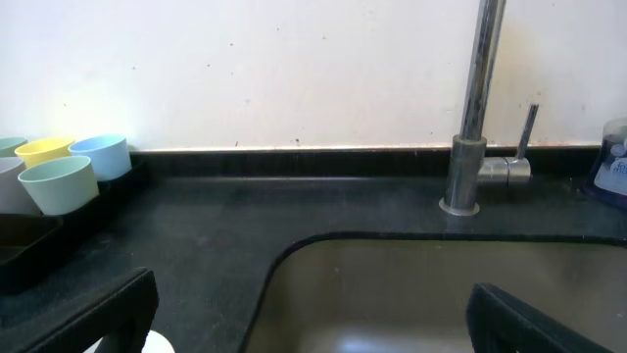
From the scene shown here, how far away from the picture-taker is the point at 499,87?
0.421 meters

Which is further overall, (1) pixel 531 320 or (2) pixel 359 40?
(2) pixel 359 40

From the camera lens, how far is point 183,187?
1.583 feet

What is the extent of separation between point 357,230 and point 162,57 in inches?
14.31

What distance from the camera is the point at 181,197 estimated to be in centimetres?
45.8

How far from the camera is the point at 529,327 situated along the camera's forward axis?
2.78 inches

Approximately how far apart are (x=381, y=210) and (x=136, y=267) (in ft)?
0.931

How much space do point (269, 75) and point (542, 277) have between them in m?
0.406

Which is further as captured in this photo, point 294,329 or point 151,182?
point 151,182

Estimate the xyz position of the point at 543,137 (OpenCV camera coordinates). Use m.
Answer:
(0.318, -0.059, 0.440)

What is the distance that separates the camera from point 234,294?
0.298 meters

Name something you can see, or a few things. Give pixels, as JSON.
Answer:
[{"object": "white cup", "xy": [157, 344]}]

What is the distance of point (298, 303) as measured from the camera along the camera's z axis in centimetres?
33.8

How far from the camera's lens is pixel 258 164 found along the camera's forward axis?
487 mm

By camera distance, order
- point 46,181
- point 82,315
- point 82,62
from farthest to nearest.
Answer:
point 82,62 > point 46,181 > point 82,315

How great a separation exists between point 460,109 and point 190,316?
1.351 feet

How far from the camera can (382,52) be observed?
1.378ft

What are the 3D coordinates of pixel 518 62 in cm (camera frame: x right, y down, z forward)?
(26.2, -15.1, 40.5)
